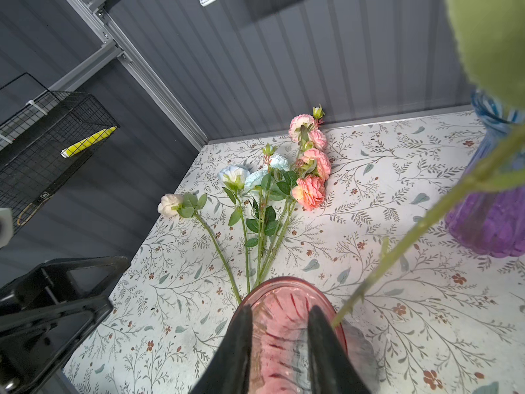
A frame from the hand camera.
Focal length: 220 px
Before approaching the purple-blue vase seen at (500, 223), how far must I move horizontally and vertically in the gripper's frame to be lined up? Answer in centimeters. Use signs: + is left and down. (-26.5, 6.2)
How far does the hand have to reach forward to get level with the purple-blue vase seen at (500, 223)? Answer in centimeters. 15.4
